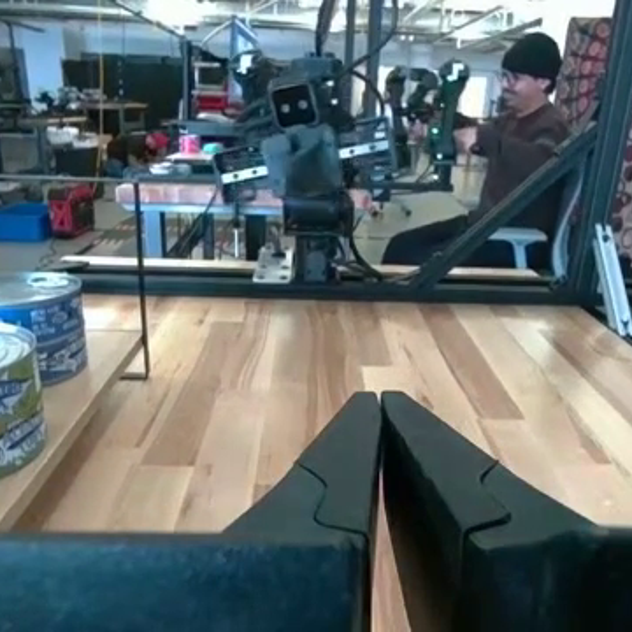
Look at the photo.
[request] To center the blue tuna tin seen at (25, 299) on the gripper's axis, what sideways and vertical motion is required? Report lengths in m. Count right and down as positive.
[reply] -0.223, 0.064
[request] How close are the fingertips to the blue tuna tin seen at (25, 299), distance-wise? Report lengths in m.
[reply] 0.360
